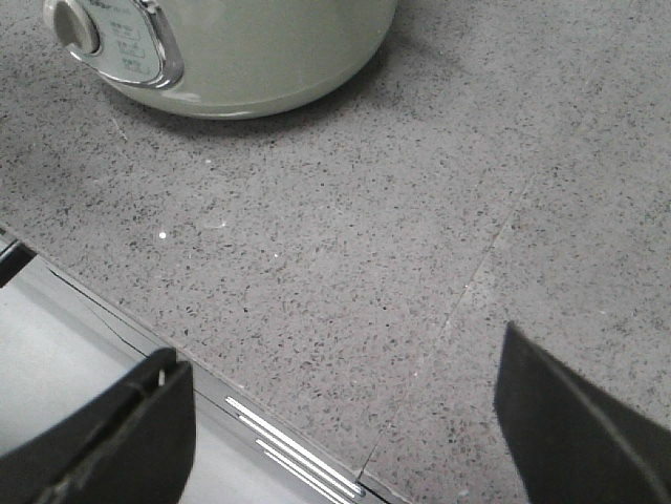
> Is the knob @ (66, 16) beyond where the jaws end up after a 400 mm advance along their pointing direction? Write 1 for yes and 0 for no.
0
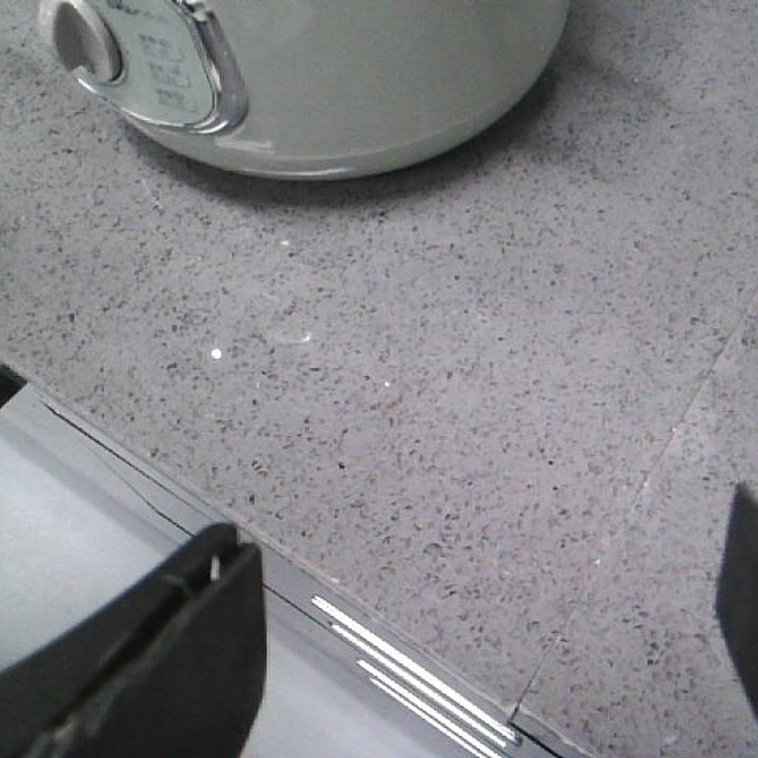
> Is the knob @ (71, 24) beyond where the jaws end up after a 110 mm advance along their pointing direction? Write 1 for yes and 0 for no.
1
